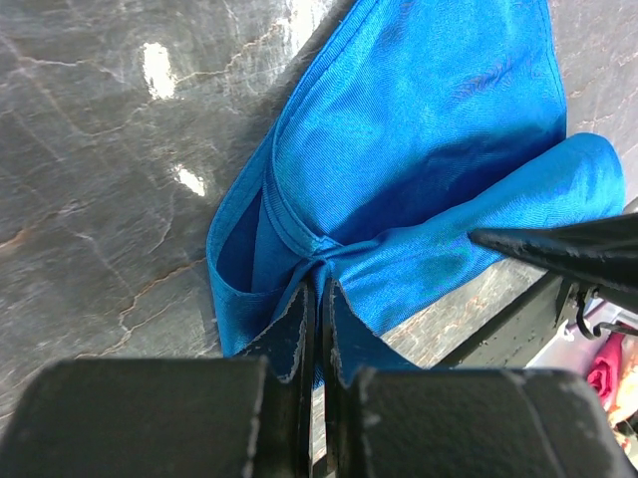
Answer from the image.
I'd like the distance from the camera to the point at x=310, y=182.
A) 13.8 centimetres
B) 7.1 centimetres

A

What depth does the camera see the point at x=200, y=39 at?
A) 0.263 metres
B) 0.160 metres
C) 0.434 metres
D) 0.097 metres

D

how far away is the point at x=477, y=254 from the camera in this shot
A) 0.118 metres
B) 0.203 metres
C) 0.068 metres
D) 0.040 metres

B

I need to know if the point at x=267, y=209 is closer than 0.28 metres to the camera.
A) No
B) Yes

B

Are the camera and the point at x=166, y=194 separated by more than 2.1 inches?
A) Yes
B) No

A

